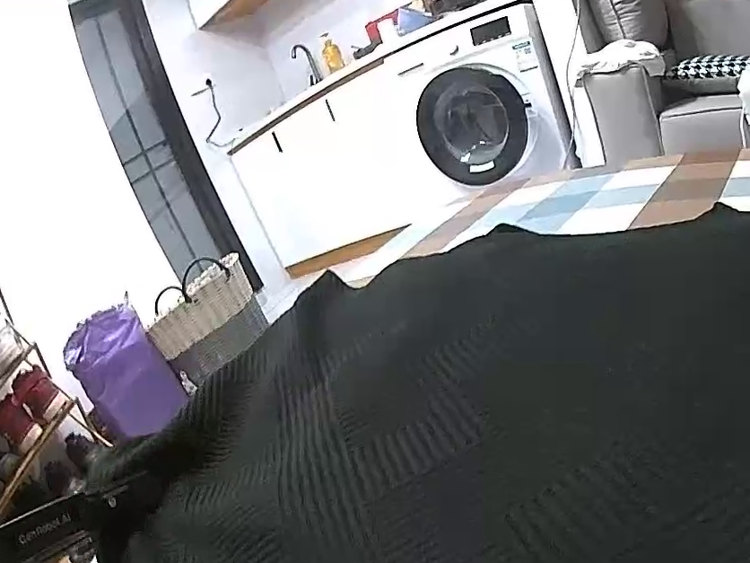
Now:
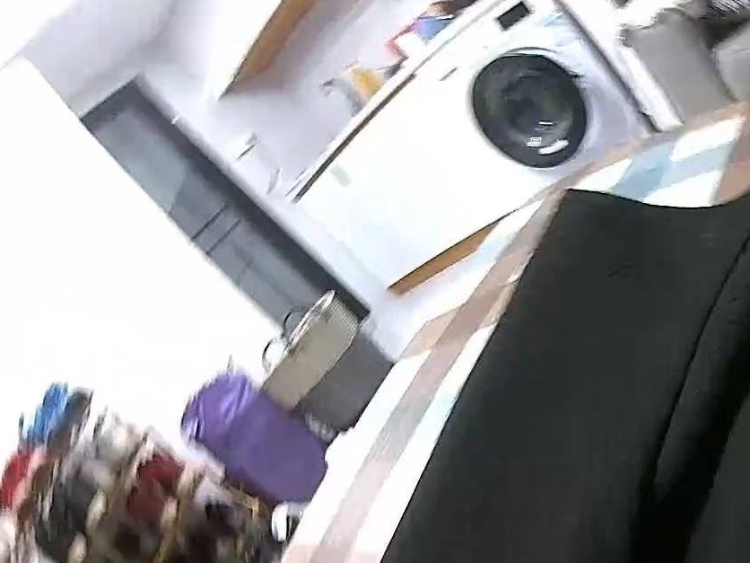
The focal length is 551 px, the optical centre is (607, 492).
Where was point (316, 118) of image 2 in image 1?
[276, 78]
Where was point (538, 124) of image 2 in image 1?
[476, 141]
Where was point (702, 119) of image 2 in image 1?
[634, 164]
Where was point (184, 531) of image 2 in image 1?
[42, 457]
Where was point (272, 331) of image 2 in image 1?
[170, 278]
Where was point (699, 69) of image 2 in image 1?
[641, 123]
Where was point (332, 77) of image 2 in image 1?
[304, 42]
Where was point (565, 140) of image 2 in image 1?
[493, 163]
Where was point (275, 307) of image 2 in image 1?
[179, 255]
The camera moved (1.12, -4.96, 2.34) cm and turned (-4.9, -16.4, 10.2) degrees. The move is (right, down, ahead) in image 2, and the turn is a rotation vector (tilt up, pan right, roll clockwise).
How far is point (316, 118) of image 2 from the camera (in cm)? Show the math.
Same point in image 1: (276, 78)
Lens distortion: too large to triangulate
Depth: about 233.1 cm
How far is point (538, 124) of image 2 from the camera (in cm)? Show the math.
Same point in image 1: (476, 141)
Lens distortion: too large to triangulate
Depth: about 174.9 cm
